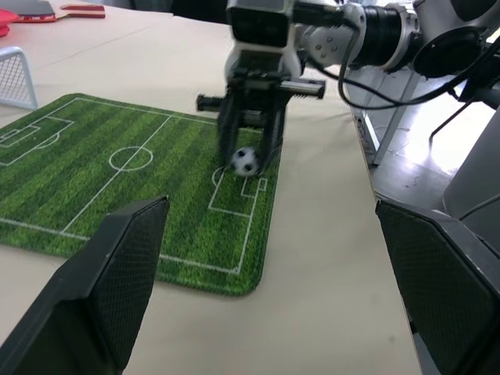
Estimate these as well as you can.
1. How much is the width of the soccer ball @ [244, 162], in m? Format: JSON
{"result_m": 0.019}
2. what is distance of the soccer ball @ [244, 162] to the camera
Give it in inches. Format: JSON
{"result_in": 9.1}
